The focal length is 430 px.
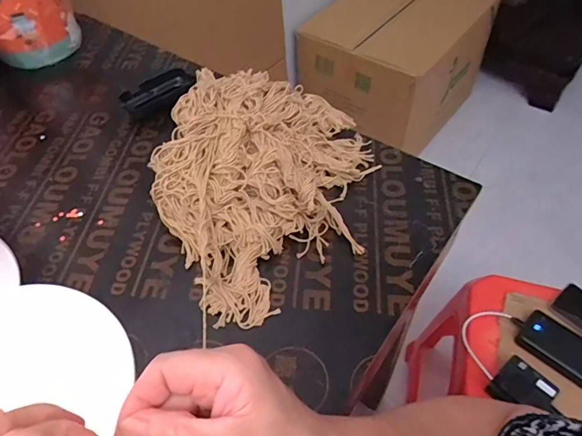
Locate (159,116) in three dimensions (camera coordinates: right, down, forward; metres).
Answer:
(-0.189, -0.146, 0.621)

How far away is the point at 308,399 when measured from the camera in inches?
14.59

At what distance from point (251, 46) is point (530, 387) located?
146.7cm

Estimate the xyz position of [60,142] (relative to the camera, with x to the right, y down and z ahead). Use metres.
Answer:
(-0.319, -0.104, 0.598)

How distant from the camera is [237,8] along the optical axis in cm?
159.5

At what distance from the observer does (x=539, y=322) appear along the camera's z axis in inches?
28.89

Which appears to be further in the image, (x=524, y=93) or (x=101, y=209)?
(x=524, y=93)

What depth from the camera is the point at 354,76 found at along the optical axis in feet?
4.752

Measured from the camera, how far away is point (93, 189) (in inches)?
21.25

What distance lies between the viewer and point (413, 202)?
502mm

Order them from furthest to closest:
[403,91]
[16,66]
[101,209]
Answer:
[403,91]
[16,66]
[101,209]

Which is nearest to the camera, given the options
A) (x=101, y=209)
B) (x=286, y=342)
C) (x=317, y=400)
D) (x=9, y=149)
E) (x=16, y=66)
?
(x=317, y=400)

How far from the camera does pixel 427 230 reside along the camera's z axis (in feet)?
1.583

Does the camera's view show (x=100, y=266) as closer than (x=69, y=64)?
Yes

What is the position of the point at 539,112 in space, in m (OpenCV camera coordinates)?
(1.185, -0.505, 2.058)

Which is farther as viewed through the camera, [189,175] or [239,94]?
[239,94]

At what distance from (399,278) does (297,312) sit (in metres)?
0.110

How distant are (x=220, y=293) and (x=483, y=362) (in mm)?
523

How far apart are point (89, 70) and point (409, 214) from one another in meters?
0.572

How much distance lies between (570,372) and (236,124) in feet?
2.085

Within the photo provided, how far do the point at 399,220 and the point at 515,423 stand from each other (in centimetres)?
22.8

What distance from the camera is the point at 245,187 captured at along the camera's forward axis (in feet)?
1.573

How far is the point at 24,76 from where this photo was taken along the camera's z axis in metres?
0.713
